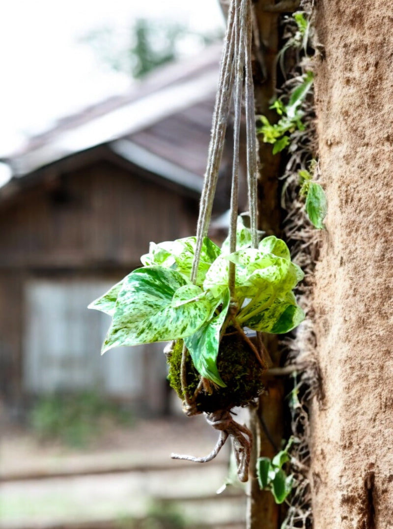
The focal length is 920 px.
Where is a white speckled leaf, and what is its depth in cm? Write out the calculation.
Location: (155, 309)
Endpoints: (111, 324), (206, 293)
Size in the image = √((206 - 111)² + (324 - 293)²) = 100 px
True size ≈ 10.3 cm
Distance = focal length · true size / size in the image = 920 · 10.3 / 100 = 94.8 cm
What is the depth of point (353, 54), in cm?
104.2
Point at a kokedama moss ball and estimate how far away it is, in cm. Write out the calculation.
Location: (228, 370)
Endpoints: (168, 376), (262, 374)
Size in the image = √((262 - 168)² + (376 - 374)²) = 94 px
True size ≈ 10.1 cm
Distance = focal length · true size / size in the image = 920 · 10.1 / 94 = 98.9 cm
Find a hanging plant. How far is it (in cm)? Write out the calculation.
Location: (208, 313)
Endpoints: (108, 331), (295, 299)
Size in the image = √((295 - 108)² + (331 - 299)²) = 190 px
True size ≈ 20.2 cm
Distance = focal length · true size / size in the image = 920 · 20.2 / 190 = 97.8 cm
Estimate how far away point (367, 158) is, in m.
1.03
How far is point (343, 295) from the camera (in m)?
1.06
